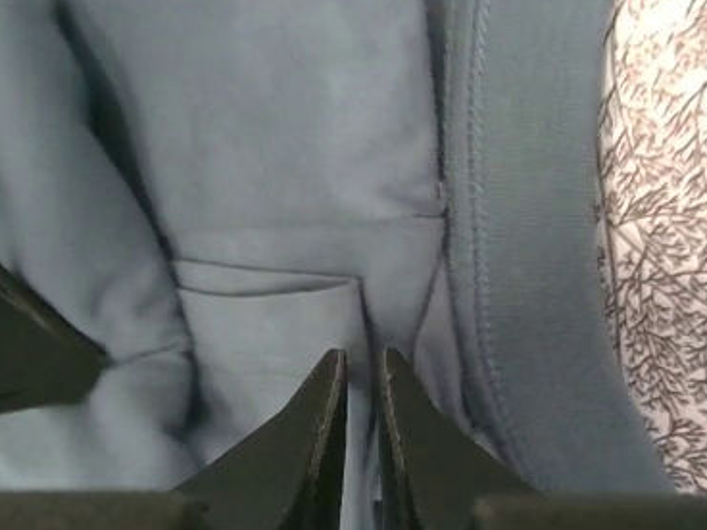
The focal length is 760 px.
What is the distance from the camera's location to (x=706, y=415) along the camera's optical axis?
0.125 meters

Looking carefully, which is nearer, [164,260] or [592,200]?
[592,200]

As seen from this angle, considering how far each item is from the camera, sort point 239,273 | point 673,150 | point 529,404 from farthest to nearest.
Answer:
point 239,273, point 529,404, point 673,150

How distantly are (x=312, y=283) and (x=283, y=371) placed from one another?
2.1 cm

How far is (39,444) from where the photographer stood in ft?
0.640

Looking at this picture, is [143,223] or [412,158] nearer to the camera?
[412,158]

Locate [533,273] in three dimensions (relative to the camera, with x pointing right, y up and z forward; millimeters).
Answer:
(33, -2, 138)

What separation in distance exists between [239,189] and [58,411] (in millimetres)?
75

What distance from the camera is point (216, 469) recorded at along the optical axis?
0.293ft

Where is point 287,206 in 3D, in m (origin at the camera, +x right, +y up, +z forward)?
(-0.014, 0.012, 0.160)

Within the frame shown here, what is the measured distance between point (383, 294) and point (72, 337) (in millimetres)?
77

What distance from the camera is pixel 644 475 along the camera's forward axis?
0.440 ft

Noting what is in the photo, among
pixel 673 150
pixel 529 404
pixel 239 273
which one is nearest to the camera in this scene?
pixel 673 150

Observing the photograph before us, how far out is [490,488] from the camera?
0.269 feet

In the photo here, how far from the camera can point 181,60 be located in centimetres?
17.4

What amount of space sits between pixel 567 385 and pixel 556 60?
5.9cm

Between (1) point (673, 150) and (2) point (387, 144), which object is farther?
(2) point (387, 144)

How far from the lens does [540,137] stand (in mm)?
134

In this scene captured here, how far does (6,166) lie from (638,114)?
13.8 centimetres

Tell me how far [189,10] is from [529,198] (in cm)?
9.0

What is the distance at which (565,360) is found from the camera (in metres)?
0.139

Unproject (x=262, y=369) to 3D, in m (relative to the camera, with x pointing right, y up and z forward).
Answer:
(-0.020, -0.023, 0.169)

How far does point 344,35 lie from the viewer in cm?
14.7
